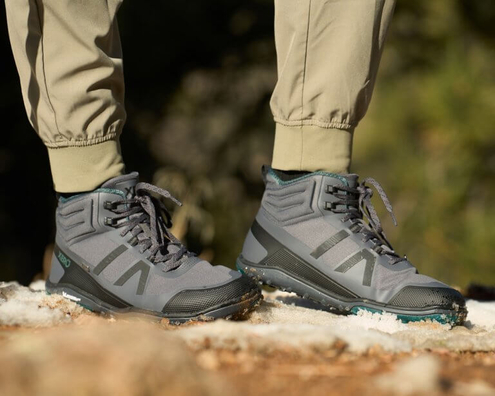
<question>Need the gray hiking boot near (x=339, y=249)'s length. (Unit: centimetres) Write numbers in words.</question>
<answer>twenty-eight centimetres</answer>
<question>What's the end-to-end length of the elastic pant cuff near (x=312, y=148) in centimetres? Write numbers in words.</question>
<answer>ten centimetres</answer>
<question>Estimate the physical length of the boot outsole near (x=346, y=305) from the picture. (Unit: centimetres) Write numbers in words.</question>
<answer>twenty-eight centimetres</answer>
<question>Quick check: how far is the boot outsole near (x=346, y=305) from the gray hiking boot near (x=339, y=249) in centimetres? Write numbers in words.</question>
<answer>seven centimetres</answer>
